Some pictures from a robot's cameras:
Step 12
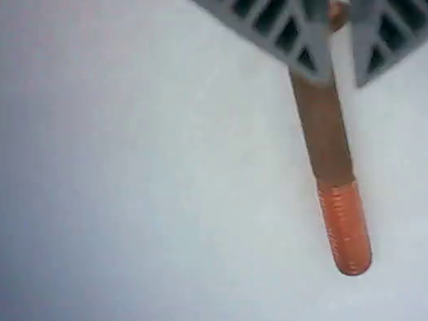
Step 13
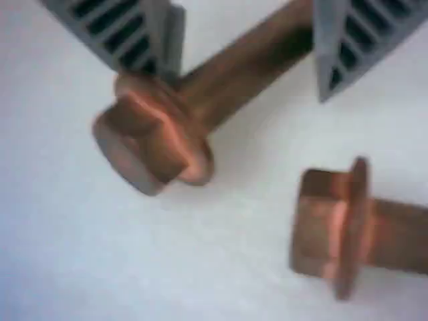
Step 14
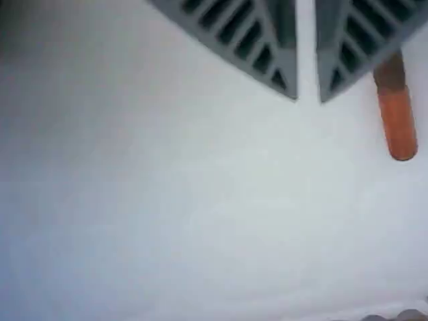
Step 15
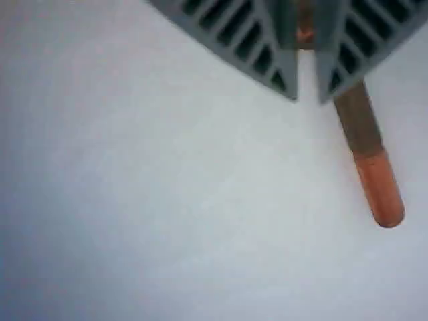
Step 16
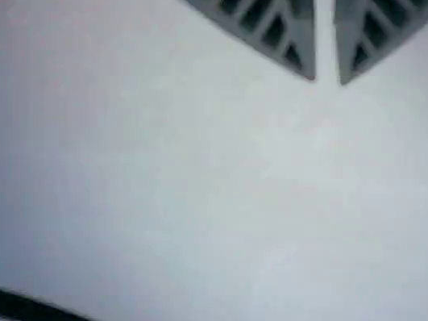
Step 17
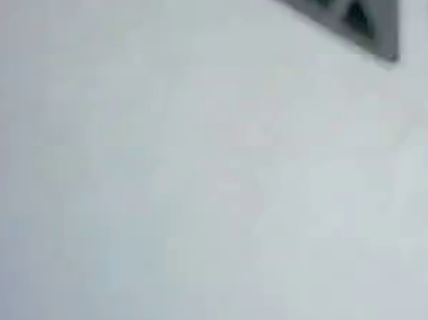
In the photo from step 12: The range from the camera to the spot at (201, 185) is 181 millimetres.
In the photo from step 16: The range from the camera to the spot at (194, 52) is 210 millimetres.
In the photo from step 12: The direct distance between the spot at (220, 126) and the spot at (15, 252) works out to 114 millimetres.
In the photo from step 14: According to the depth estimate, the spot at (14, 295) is 164 millimetres from the camera.
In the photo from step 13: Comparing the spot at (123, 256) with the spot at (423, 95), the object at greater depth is the spot at (123, 256).
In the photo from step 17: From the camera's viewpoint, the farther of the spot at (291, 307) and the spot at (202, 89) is the spot at (202, 89).
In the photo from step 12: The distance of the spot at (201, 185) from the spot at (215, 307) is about 55 millimetres.
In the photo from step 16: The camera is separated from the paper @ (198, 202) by 175 millimetres.
